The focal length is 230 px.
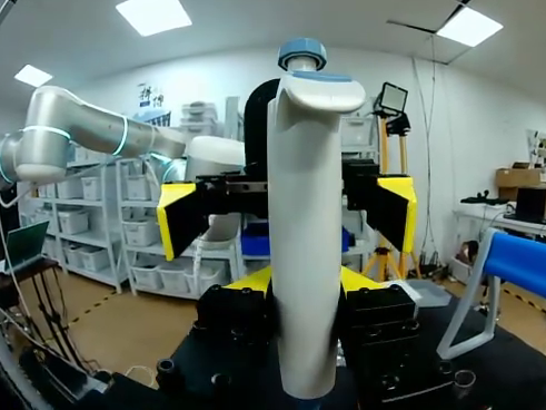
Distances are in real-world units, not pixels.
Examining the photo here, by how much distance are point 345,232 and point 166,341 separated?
1.663 meters

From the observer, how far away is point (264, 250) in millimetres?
1790

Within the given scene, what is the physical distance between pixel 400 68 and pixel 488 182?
1945 mm

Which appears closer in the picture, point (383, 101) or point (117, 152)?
point (117, 152)

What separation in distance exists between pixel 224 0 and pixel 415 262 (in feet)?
9.803

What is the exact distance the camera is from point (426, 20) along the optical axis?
52.56 inches

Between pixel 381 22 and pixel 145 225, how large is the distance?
9.642 ft

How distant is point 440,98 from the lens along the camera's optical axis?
2.098 meters

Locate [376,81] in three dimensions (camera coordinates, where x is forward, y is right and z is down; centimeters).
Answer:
(214.5, 111.1, -135.2)

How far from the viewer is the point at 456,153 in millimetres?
2148

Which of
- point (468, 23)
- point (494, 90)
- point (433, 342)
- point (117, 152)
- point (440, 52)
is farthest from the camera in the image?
point (494, 90)

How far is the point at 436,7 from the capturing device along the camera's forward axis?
1.097 m

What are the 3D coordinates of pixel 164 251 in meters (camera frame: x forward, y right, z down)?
(1.949, -0.998, 0.430)

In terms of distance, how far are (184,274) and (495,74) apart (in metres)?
4.663

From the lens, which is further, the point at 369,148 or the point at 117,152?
the point at 369,148

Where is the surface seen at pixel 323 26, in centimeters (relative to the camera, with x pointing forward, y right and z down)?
(177.9, 43.1, -174.6)

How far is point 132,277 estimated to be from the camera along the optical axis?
201.8 cm

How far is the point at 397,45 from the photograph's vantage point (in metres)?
1.899

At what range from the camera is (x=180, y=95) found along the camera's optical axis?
2308 mm

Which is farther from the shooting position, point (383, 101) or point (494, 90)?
point (494, 90)

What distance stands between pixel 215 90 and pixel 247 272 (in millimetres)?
1891

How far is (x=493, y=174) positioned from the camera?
2.117 metres

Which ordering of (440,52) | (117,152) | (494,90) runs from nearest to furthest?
(117,152), (440,52), (494,90)
